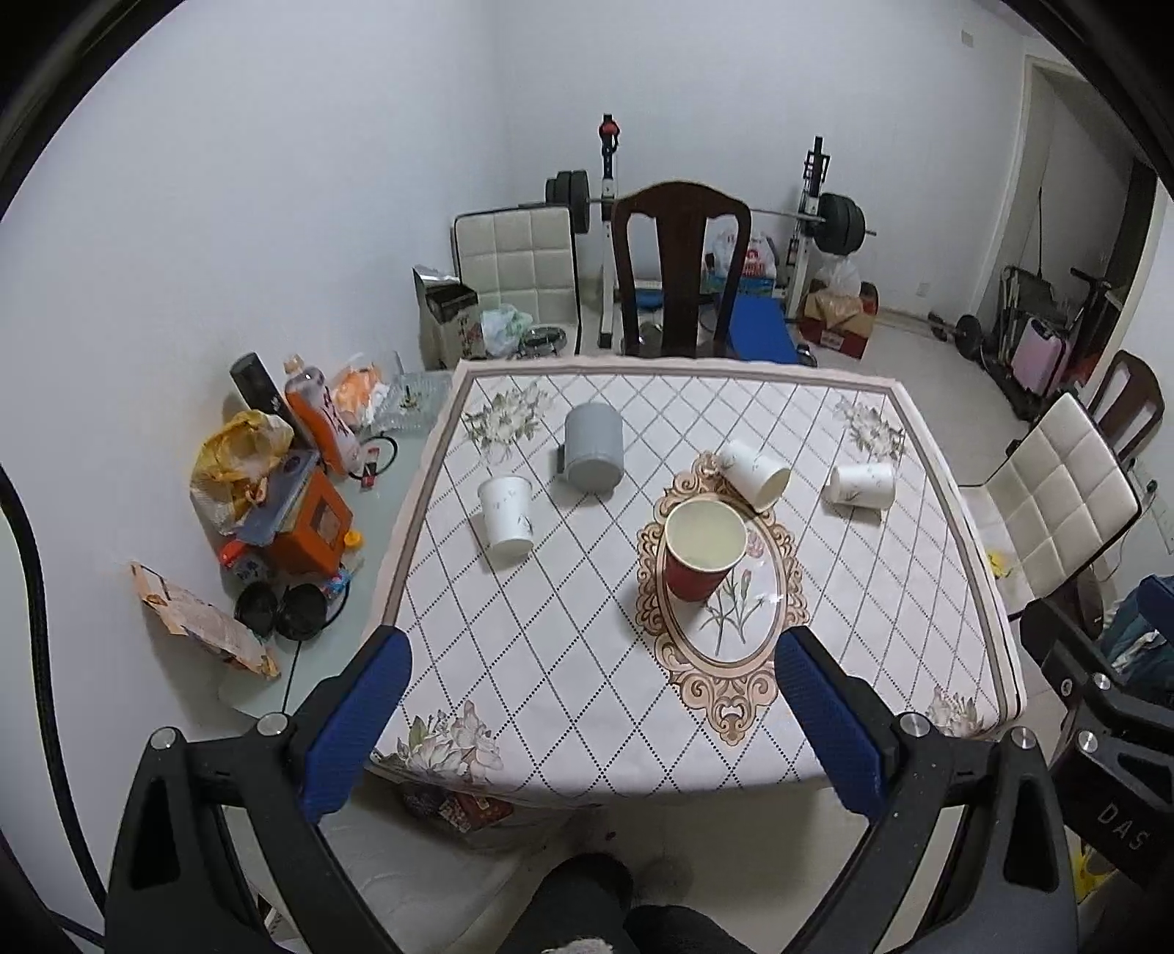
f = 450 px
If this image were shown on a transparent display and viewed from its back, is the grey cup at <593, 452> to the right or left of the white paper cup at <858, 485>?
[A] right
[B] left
[A] right
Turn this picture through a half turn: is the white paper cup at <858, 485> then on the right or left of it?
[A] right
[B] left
[B] left
